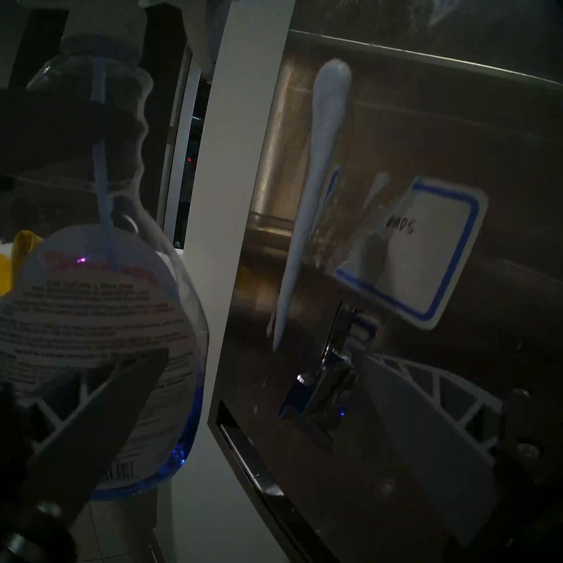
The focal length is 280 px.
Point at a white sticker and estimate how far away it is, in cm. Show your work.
Position in the image: (407, 262)
Opposite edges: (381, 304), (451, 184)
Span in pixels = √((451 - 381)² + (304 - 184)²) = 139 px
Actual span ≈ 5.9 cm
Distance from the camera = focal length · actual span / span in pixels = 280 · 5.9 / 139 = 11.9 cm
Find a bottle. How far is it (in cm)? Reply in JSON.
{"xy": [76, 280], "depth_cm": 9.1}
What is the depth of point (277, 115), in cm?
19.8
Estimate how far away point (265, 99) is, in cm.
24.2
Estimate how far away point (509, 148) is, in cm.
8.1
